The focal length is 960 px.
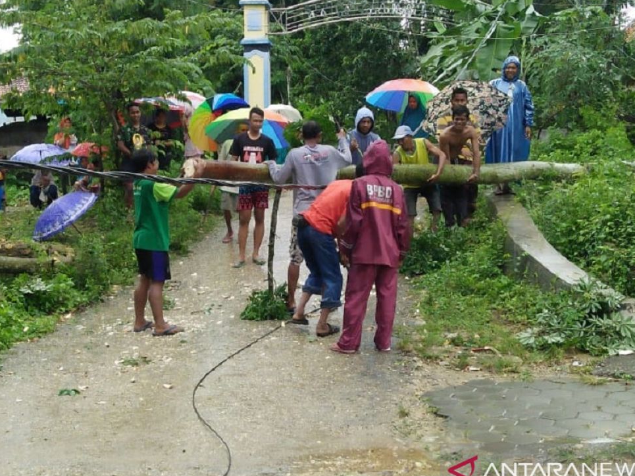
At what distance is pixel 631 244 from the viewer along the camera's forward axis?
31.7ft

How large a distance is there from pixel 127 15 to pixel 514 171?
11.8m

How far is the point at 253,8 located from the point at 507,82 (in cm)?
1108

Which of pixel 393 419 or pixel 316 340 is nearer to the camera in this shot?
pixel 393 419

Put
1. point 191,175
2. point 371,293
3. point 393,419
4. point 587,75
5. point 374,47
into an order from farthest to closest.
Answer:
1. point 374,47
2. point 587,75
3. point 371,293
4. point 191,175
5. point 393,419

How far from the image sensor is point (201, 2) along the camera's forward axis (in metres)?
24.4

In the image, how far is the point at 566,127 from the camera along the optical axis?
1620 centimetres

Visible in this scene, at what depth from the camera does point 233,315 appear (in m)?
9.38

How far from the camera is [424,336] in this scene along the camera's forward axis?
28.0 feet

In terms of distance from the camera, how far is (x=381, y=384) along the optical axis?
7.23 metres

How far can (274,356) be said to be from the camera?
796 centimetres

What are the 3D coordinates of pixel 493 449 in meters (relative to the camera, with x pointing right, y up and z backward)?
(1.05, -1.26, -5.74)

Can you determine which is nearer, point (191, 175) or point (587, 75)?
point (191, 175)

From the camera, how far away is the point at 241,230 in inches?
436

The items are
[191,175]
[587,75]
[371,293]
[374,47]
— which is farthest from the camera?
[374,47]

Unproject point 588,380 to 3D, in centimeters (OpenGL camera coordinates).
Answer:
(202, -107, -721)

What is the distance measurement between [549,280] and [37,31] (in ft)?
25.8

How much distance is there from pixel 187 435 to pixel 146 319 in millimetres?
3486

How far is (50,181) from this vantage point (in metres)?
16.2

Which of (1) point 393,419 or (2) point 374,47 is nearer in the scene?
(1) point 393,419

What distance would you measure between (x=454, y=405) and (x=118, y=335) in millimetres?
3556

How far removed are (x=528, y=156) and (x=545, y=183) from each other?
45 cm

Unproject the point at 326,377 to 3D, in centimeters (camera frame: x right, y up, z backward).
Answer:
(7, -107, -739)
